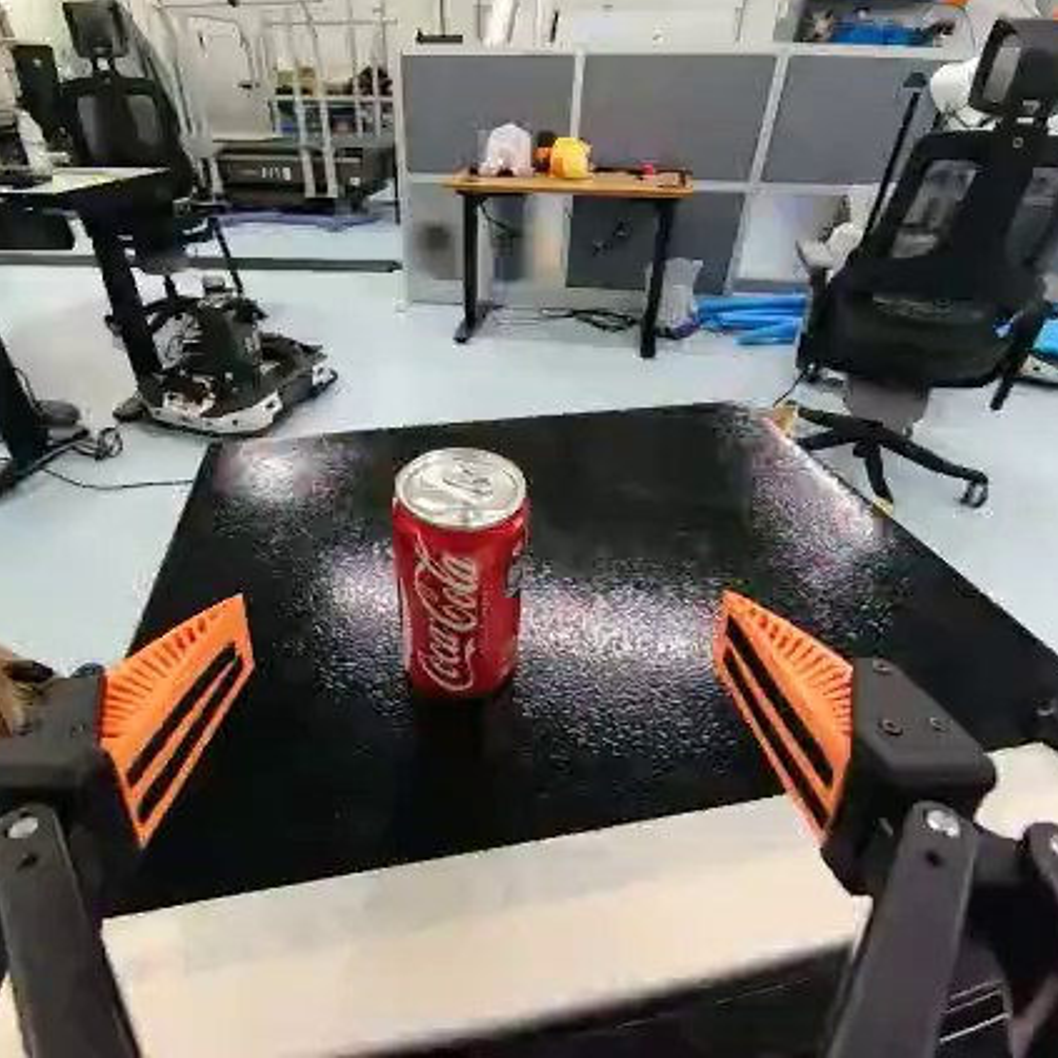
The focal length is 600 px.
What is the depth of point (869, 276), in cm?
158.6
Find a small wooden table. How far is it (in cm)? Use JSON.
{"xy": [571, 186], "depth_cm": 230.9}
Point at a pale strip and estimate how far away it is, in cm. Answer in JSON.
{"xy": [478, 941], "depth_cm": 20.1}
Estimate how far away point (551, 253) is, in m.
3.084
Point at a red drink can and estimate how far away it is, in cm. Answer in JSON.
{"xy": [458, 574], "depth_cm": 23.7}
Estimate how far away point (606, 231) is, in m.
2.959
